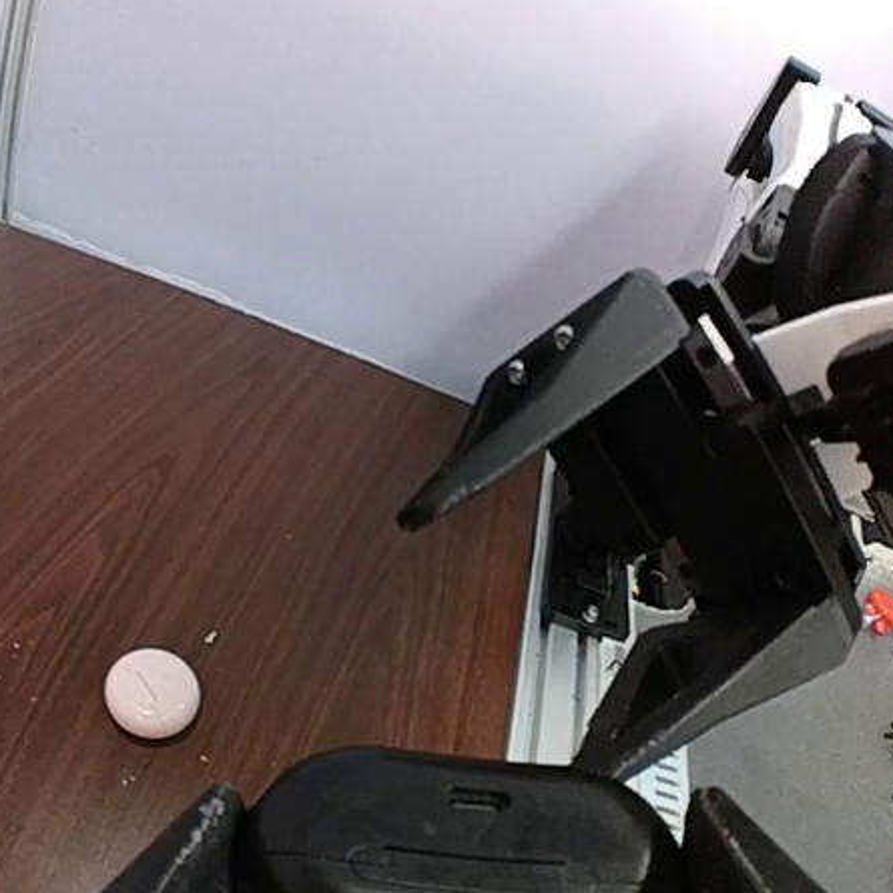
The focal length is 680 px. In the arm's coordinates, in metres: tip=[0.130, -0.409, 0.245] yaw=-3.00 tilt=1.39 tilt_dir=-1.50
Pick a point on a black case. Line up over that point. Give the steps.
Black case: at (370, 845)
Going straight down, the gripper lands at: (464, 830)
Gap right in the picture: about -0.015 m
Gap up in the picture: about -0.008 m
Picture right, in the arm's axes = (cos(yaw), sin(yaw)) = (cos(-3.00), sin(-3.00)) = (-0.990, -0.141)
Picture up, in the arm's axes = (-sin(yaw), cos(yaw)) = (0.141, -0.990)
Move = gap right * picture right + gap up * picture up = -0.015 * (-0.990, -0.141) + (-0.008) * (0.141, -0.990) = (0.014, 0.010) m
Target = tip + move = (0.130, -0.409) + (0.014, 0.010) = (0.144, -0.399) m
Length of the move = sqrt(0.014^2 + 0.010^2) = 0.017 m
Lined up already (within 0.02 m)? 0.017 < 0.02, so yes
